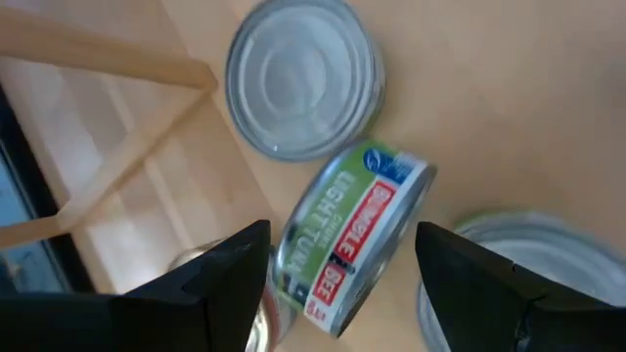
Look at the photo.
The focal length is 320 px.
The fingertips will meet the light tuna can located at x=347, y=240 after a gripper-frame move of 0.1 centimeters right, 0.0 centimeters down and 0.3 centimeters back.
